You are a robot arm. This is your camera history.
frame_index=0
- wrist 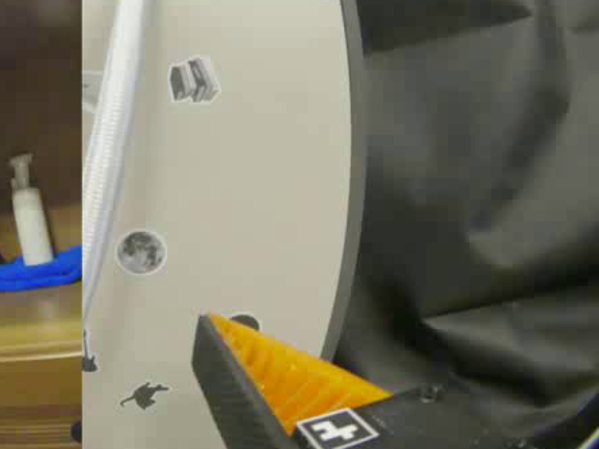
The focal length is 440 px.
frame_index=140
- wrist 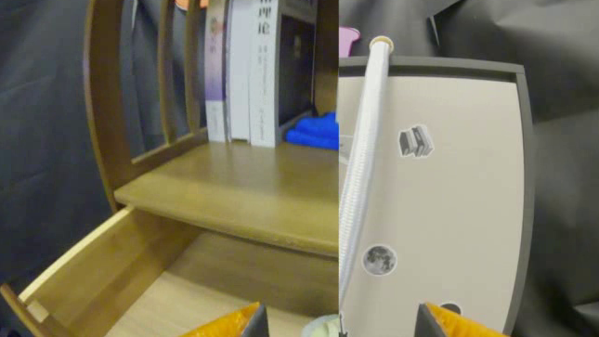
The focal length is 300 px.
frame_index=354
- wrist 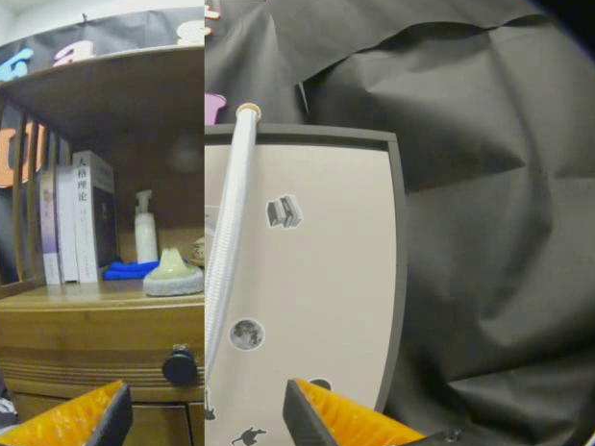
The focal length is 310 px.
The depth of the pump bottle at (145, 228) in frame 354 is 58.0 centimetres.
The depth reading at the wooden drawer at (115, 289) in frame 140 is 23.9 centimetres.
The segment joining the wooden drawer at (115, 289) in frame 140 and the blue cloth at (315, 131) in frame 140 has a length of 31.8 centimetres.
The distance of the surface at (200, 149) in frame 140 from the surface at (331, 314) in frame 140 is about 27.7 centimetres.
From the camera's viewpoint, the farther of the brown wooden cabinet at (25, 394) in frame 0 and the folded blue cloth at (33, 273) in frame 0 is the folded blue cloth.
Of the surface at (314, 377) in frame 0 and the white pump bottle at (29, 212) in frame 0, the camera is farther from the white pump bottle at (29, 212) in frame 0.
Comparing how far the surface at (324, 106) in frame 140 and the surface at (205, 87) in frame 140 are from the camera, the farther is the surface at (324, 106) in frame 140.
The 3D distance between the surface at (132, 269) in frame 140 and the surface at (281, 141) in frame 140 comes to 25.6 centimetres.
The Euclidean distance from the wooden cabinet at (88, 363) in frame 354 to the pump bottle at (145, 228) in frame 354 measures 37.1 centimetres.
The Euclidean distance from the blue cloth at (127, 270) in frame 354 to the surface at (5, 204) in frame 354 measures 84.5 centimetres.
